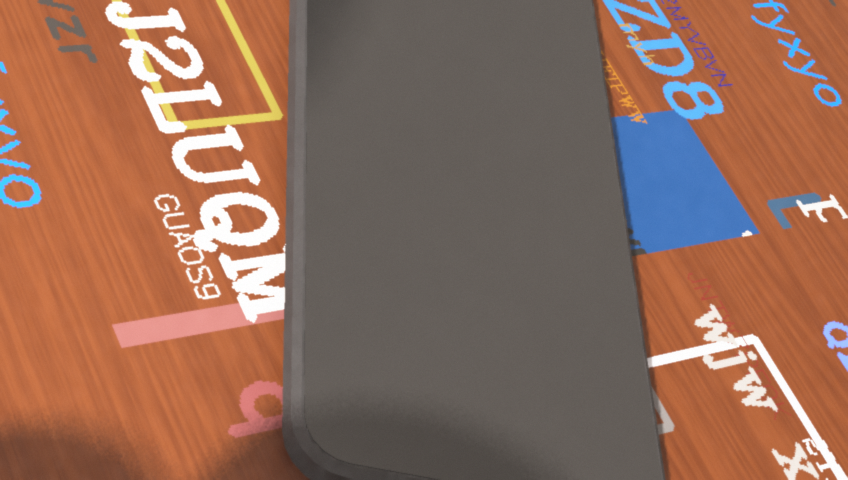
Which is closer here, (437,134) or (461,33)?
(437,134)

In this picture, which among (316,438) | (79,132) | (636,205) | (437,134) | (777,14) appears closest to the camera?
(316,438)

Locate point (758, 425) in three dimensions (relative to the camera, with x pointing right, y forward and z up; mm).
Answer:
(71, 356, -40)

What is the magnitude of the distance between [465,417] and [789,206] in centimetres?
12.8

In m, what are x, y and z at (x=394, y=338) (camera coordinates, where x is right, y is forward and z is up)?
(-0.006, 0.320, -0.019)

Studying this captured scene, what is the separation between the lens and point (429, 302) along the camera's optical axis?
1.081 feet

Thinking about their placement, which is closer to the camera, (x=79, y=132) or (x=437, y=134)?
(x=79, y=132)

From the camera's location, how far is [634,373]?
0.339 m

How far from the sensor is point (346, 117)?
352mm

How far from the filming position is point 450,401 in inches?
12.44

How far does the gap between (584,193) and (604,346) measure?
41mm

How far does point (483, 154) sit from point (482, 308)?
1.68 inches

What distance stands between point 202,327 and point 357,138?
59 mm

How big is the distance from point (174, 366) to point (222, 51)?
8.5 centimetres

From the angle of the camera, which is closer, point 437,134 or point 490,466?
point 490,466

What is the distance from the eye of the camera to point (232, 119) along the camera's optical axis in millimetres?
351

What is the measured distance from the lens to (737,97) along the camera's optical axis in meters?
0.424

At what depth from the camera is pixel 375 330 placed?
0.320 m

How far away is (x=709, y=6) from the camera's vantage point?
444 mm

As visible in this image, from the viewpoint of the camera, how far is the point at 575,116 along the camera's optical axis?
1.252 feet

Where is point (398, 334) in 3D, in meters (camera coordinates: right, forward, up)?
(-0.005, 0.321, -0.018)

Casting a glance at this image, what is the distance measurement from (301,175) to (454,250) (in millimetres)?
35

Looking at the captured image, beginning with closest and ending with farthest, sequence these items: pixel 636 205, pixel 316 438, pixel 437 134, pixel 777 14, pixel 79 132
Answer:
pixel 316 438
pixel 79 132
pixel 437 134
pixel 636 205
pixel 777 14
